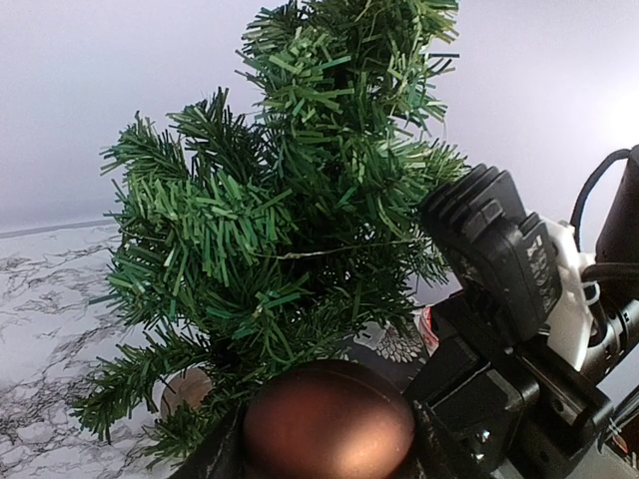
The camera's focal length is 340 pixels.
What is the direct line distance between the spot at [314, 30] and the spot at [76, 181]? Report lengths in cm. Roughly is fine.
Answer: 54 cm
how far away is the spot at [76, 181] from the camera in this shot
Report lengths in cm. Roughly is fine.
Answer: 45 cm
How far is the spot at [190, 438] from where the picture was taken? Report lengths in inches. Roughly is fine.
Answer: 5 in
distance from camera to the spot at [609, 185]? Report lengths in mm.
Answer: 510 mm
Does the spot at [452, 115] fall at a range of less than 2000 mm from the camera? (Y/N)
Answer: Y
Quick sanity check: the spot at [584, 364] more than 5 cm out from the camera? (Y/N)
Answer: Y
